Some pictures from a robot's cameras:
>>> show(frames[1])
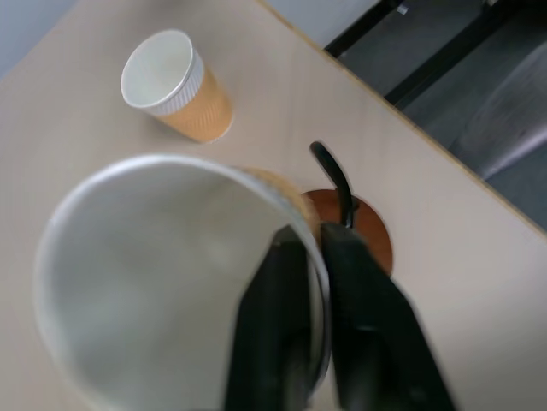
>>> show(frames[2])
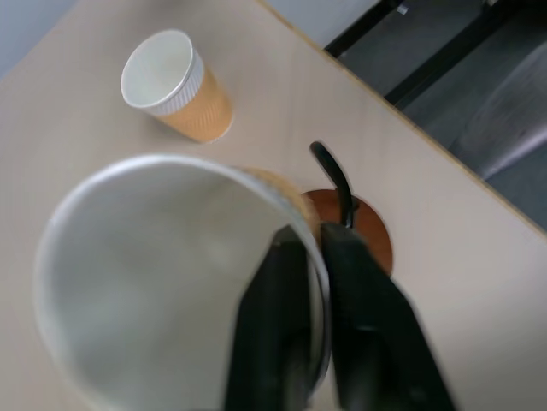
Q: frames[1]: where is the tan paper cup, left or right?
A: Left
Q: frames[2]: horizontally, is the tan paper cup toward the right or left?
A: Left
